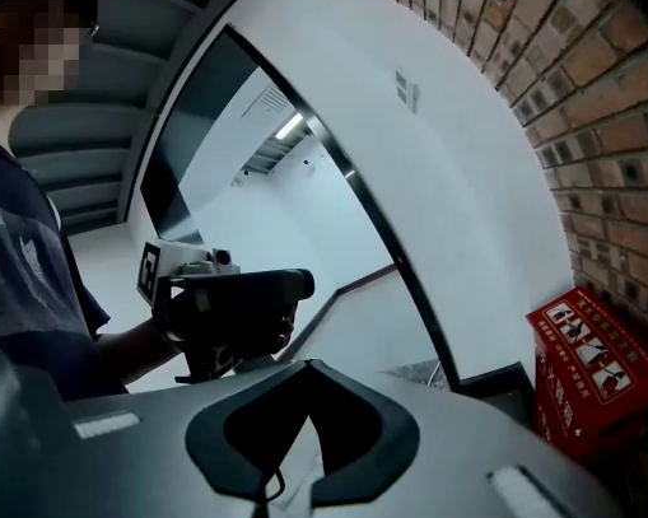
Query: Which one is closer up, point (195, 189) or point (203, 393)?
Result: point (203, 393)
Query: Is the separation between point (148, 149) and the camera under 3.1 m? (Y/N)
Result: Y
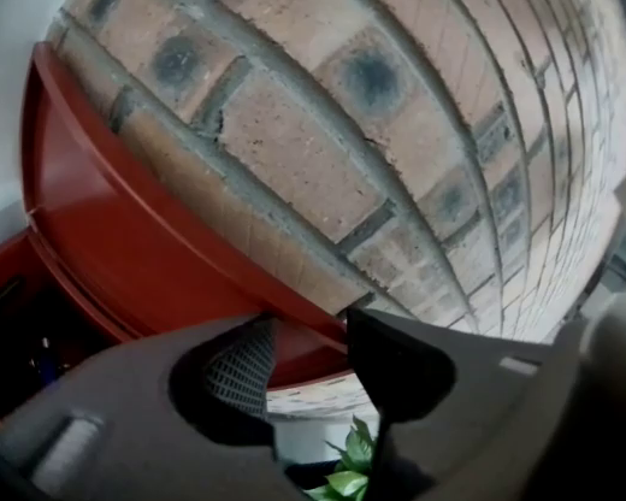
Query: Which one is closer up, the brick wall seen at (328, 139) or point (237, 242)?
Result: the brick wall seen at (328, 139)
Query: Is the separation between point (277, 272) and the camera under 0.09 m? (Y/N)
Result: N
